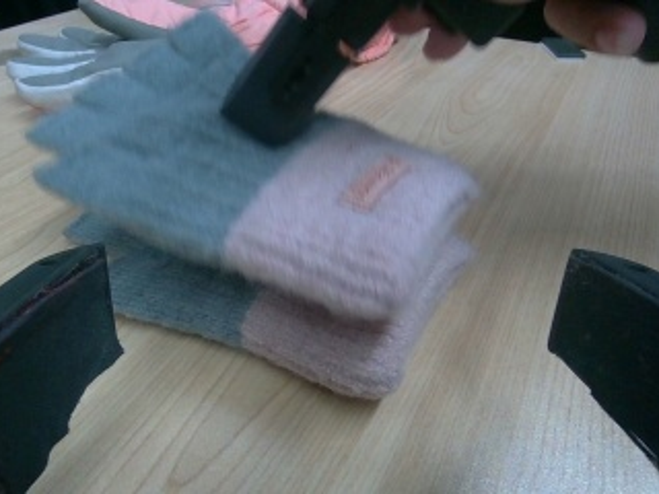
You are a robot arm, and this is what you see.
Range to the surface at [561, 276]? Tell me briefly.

Depth: 18.4 cm.

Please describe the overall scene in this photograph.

Two knitted gloves in blue-grey and pale pink lie one above the other over a table with a wood-grain surface, and a dark tool held by a hand is touching the upper one. Dark gripper jaws are visible at the left and right edges of the view. In the background there are grey and white glove-like items and some pink fabric.

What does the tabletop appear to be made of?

The tabletop appears to be made of light-coloured wood or a wood-effect laminate.

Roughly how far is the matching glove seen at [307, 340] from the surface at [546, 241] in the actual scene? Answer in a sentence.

I get 12.1 cm.

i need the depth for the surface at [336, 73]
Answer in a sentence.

The camera is 13.6 cm from the surface at [336, 73].

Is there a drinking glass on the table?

No, there is no drinking glass visible on the table.

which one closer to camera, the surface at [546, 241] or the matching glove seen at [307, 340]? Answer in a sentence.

The matching glove seen at [307, 340] is closer to the camera.

